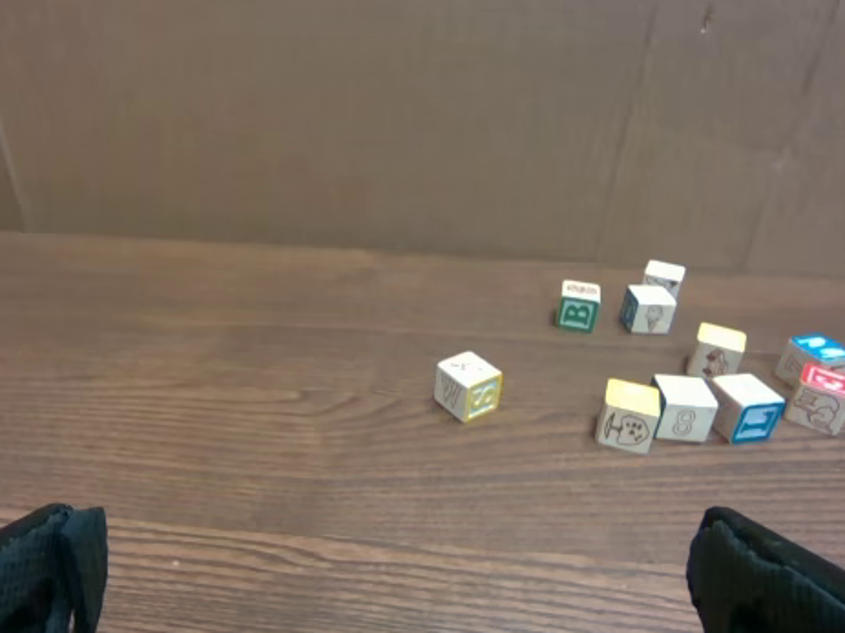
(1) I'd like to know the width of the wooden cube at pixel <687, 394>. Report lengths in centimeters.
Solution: 3.1
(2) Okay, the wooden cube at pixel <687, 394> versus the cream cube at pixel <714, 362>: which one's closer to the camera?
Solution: wooden cube
